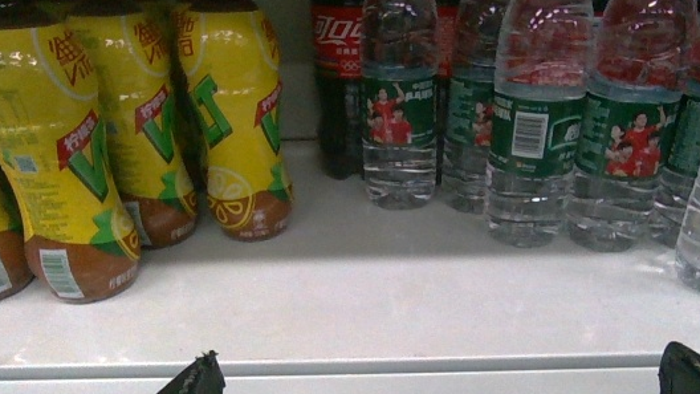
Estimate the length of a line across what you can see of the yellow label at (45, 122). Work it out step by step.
Physical size ≈ 12.7 cm
Endpoints: (5, 30), (100, 244)
Size in the image = √((100 - 5)² + (244 - 30)²) = 234 px
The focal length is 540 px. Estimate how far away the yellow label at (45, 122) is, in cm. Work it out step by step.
Depth = focal length × physical size / size in the image = 540 × 12.7 / 234 = 29.3 cm
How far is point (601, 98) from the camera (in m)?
0.36
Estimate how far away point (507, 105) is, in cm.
37.0
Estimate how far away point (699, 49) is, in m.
0.35
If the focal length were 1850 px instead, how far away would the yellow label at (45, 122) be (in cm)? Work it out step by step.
Depth = focal length × physical size / size in the image = 1850 × 12.7 / 234 = 100.4 cm
